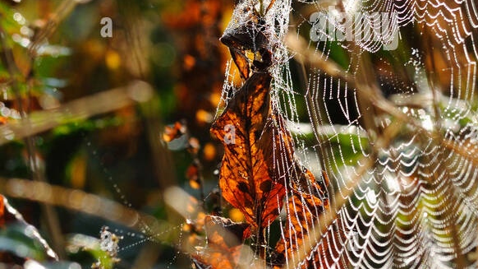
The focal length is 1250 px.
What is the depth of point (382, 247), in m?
0.525
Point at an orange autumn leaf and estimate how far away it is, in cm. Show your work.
Pixel: (252, 154)
Edge pixels: (251, 75), (257, 233)
Size in the image = √((257 - 251)² + (233 - 75)²) = 158 px
Actual size ≈ 5.4 cm
Distance from the camera = focal length · actual size / size in the image = 1250 · 5.4 / 158 = 42.7 cm
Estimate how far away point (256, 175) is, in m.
0.425
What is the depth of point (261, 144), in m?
0.422
